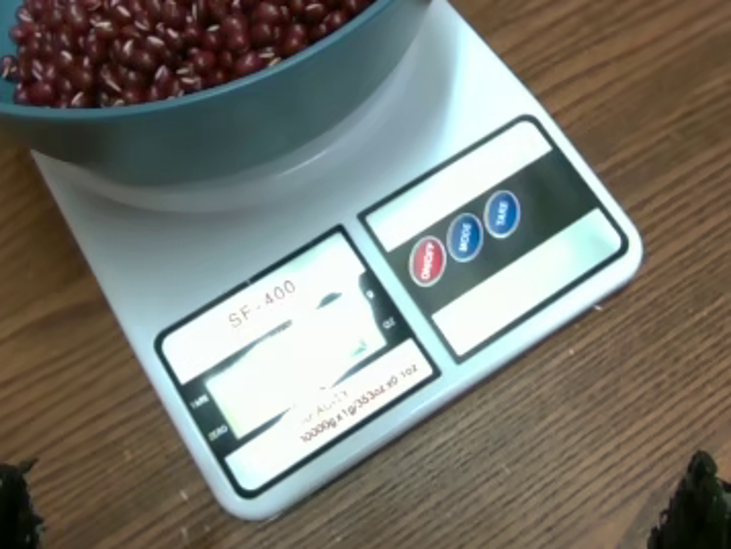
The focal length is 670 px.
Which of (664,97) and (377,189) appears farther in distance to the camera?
(664,97)

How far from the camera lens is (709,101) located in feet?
0.80

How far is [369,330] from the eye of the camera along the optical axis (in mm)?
201

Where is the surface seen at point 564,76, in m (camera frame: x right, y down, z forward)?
(0.075, -0.075, 0.251)

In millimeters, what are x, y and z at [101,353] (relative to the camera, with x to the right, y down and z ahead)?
(-88, 26, 220)

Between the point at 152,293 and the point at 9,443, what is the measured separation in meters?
0.07

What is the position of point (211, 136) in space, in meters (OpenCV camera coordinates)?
(-0.035, -0.031, 0.151)

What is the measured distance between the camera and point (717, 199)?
23.0 centimetres

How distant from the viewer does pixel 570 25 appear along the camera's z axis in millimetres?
259

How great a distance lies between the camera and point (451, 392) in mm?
197

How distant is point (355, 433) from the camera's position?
7.57 inches

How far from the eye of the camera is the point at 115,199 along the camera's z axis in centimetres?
21.6

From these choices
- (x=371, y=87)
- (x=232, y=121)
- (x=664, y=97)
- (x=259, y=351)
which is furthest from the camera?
(x=664, y=97)

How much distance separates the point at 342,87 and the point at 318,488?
11.1 centimetres

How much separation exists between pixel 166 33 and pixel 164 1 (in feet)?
0.04

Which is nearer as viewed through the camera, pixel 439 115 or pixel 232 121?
pixel 232 121

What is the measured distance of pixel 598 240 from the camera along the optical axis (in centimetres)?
21.0

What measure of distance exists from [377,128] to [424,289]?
0.06 meters

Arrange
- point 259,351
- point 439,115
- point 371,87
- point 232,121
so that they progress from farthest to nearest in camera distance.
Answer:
1. point 439,115
2. point 259,351
3. point 371,87
4. point 232,121

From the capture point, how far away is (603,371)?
8.28 inches

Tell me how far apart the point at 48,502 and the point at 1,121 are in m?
0.12

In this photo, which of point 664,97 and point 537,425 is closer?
point 537,425

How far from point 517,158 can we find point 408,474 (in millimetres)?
106
